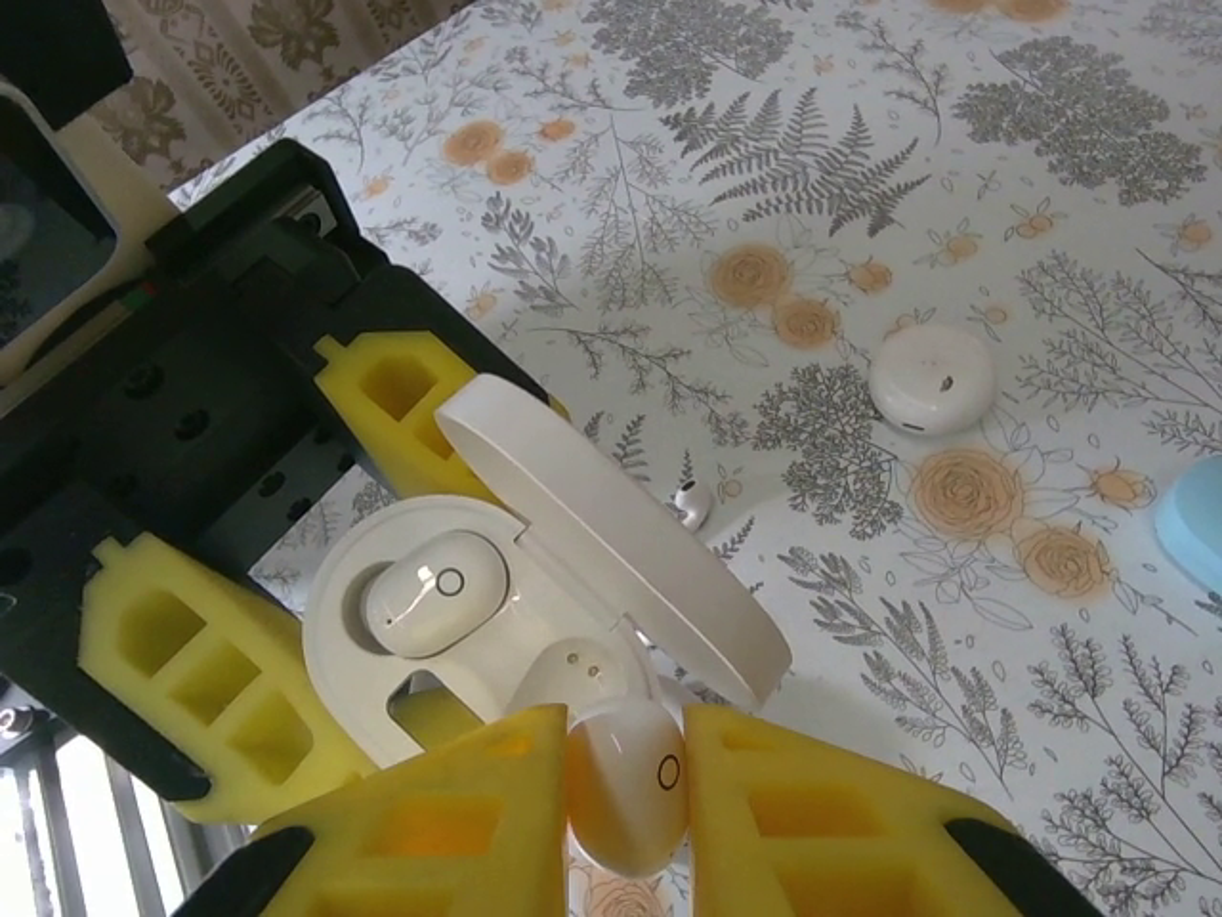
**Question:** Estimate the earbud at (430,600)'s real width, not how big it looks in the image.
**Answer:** 1.5 centimetres

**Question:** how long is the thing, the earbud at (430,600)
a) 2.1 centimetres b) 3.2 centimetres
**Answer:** a)

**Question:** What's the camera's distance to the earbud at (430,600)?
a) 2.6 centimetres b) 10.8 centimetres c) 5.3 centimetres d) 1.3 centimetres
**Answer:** b)

